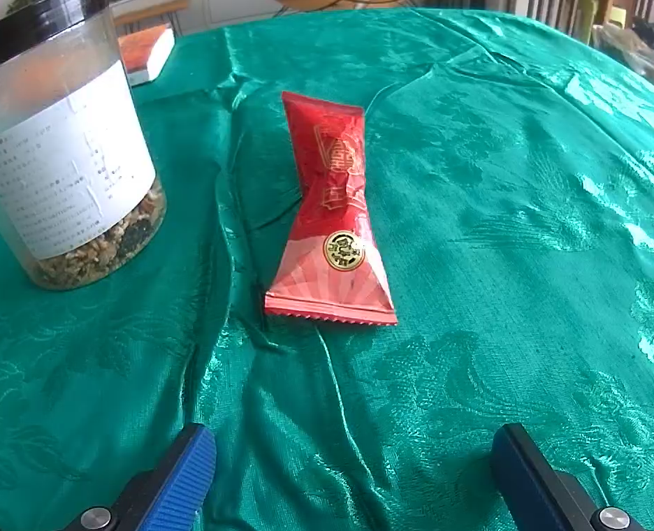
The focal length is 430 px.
Find the depth of the spot at (105,295). Measure in centimeters. Use a full sentence.

The spot at (105,295) appears at a camera distance of 16.5 centimeters.

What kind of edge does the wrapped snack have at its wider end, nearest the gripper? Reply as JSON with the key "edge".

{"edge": "zigzag"}

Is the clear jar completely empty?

No, there is a loose, flaky brown mix in the bottom of the jar.

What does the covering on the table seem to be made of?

It seems to be made of a shiny, satin-like fabric.

In this photo, does the red snack sachet at (335,217) lie less than 12 centimeters from the point the shot was taken from? (Y/N)

N

